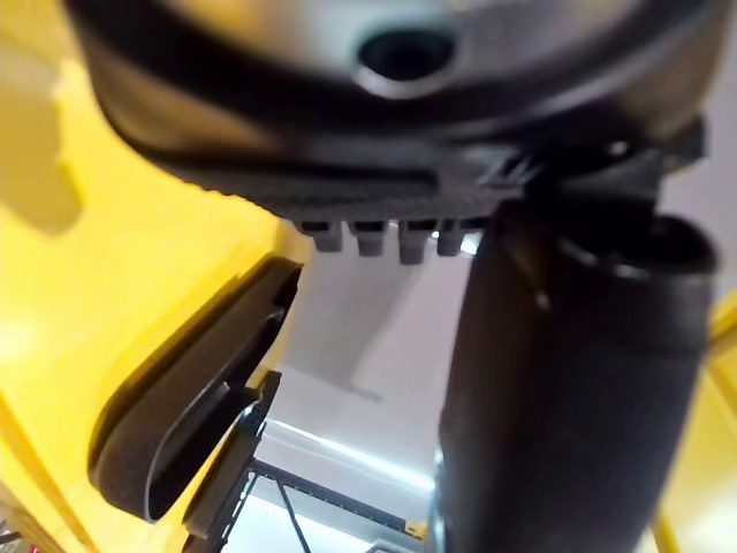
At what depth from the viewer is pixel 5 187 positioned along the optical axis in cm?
9.6

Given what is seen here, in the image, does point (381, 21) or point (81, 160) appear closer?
point (381, 21)

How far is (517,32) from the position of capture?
38 millimetres

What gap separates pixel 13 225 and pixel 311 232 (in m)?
0.095

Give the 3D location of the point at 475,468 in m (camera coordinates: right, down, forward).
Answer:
(0.016, 0.030, 0.061)

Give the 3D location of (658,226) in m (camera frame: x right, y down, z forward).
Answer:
(0.039, -0.010, 0.048)

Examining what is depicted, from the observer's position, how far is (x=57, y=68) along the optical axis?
9.7 cm

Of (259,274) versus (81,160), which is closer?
(81,160)

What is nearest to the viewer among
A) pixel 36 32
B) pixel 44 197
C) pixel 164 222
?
pixel 36 32

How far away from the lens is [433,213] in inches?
2.59

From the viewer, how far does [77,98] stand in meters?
0.108

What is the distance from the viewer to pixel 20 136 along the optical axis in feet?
0.311

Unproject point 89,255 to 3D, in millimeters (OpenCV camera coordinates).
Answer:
(-122, -17, 142)

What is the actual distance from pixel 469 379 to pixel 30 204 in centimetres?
14.3

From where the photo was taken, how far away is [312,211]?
0.227ft

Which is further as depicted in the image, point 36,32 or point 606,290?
point 36,32

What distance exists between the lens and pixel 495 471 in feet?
0.184

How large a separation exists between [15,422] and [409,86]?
0.647ft

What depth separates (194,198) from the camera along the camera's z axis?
20.2cm

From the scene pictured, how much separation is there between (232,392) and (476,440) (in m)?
0.375

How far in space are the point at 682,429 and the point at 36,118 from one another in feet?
0.546

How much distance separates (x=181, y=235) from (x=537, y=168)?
21.2 cm

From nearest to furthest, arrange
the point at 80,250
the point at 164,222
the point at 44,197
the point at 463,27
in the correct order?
the point at 463,27 → the point at 44,197 → the point at 80,250 → the point at 164,222
